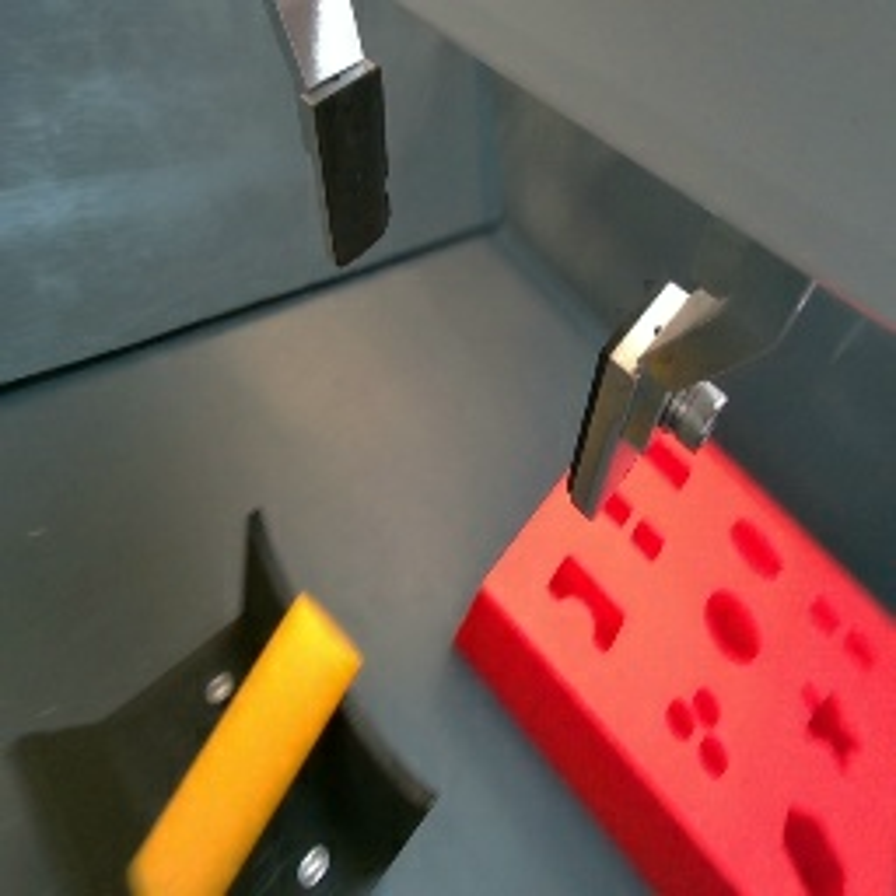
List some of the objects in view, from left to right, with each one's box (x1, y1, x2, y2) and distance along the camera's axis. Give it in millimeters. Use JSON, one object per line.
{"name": "black curved holder", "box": [14, 511, 434, 896], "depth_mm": 218}
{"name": "yellow cylinder", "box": [130, 595, 360, 896], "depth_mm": 211}
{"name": "red shape sorter block", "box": [458, 438, 896, 896], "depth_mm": 307}

